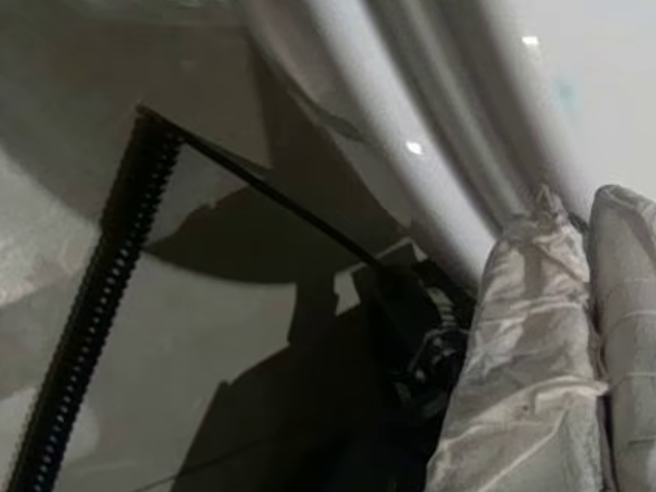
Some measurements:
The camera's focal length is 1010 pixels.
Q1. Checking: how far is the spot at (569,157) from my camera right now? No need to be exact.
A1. Depth: 0.18 m.

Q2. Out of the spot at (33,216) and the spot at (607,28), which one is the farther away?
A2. The spot at (33,216) is the farther one.

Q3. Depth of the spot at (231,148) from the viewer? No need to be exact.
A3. Depth: 0.63 m.

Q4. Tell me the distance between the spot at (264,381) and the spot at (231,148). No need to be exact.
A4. About 0.16 m, straight-line.

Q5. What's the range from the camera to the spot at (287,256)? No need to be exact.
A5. About 0.66 m from the camera.

